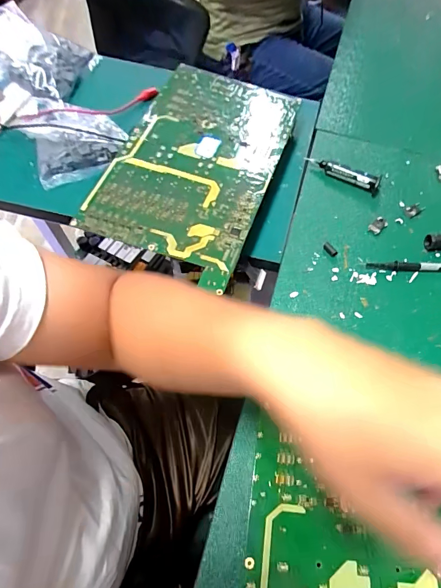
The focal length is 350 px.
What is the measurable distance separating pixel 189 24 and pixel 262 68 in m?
0.231

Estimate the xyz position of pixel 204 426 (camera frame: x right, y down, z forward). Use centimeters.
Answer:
(-2.1, 21.1, 52.0)

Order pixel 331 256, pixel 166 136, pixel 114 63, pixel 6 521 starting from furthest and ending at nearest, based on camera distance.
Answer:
pixel 114 63, pixel 166 136, pixel 331 256, pixel 6 521

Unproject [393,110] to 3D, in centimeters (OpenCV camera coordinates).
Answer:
(31.2, -31.0, 66.1)

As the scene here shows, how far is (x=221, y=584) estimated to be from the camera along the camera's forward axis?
0.875ft

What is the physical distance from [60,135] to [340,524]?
0.573 meters

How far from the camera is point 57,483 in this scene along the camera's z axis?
299mm

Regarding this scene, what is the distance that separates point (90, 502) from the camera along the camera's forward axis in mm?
333

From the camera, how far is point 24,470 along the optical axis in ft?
0.861

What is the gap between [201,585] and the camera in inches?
10.49

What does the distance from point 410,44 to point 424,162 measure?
31.7 cm

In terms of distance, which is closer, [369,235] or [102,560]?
[102,560]

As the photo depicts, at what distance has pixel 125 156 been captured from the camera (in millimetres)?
511

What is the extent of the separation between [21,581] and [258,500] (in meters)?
0.191

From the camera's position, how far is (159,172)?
497mm

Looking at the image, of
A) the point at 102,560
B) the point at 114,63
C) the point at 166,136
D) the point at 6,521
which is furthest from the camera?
the point at 114,63

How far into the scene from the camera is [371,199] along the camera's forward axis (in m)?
0.511

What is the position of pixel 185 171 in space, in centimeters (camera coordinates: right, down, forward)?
(-3.8, -14.6, 50.1)

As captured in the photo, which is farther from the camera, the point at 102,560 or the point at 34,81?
the point at 34,81

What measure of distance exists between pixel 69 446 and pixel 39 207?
12.88 inches

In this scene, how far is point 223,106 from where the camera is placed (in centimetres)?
57.5

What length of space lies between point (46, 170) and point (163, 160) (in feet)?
0.558

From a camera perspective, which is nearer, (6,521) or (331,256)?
(6,521)
